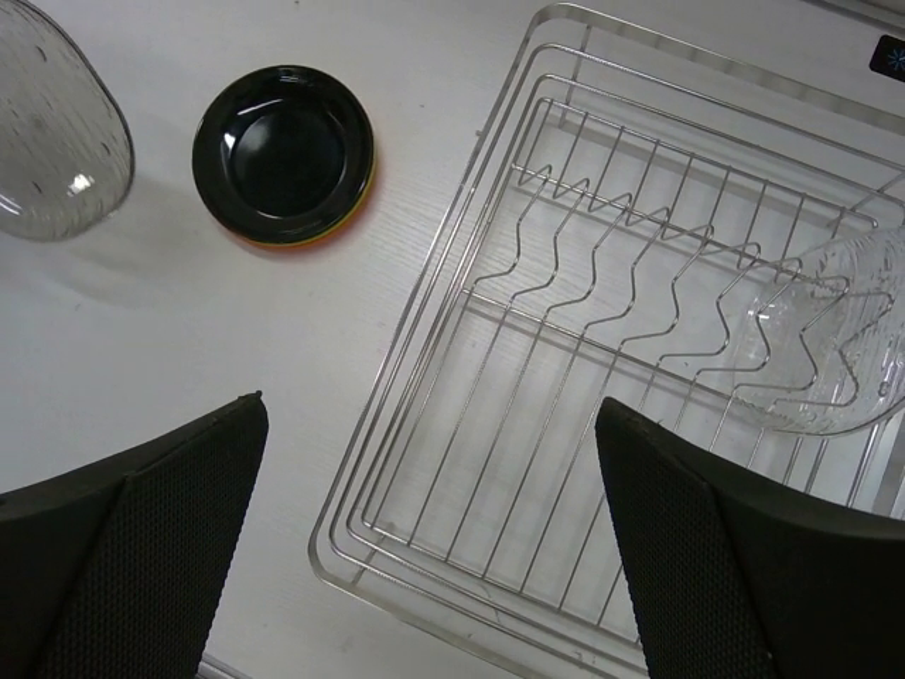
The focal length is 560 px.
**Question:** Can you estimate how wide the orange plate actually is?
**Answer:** 6 inches

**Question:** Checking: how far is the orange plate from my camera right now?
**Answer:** 17 inches

